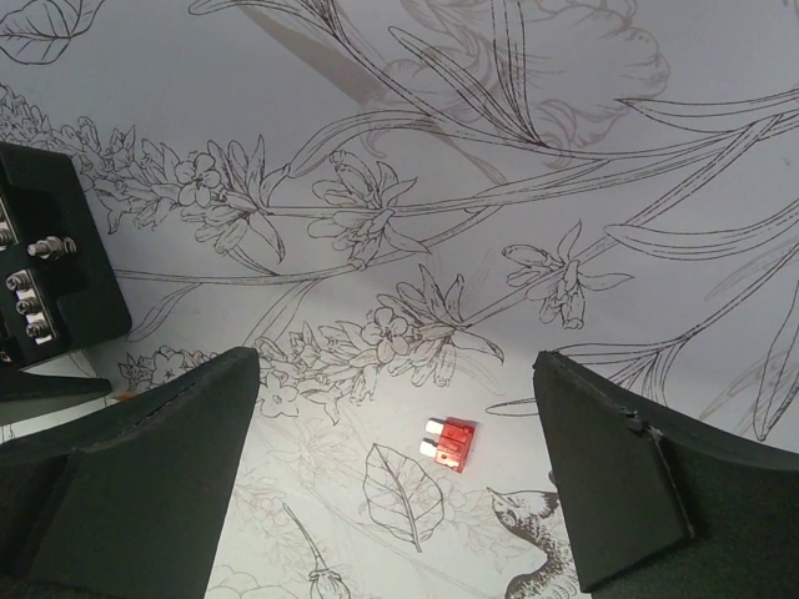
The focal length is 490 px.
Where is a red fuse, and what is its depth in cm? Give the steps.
Location: (456, 436)
Opposite edges: (440, 463), (453, 419)
Size in pixels = sqrt((453 - 440)**2 + (463 - 419)**2) = 46 px
True size ~ 1.9 cm
Distance from the camera = focal length * true size / size in pixels = 490 * 1.9 / 46 = 20.2 cm
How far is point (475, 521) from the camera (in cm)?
20.2
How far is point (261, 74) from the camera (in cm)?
19.2
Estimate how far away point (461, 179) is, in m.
0.18
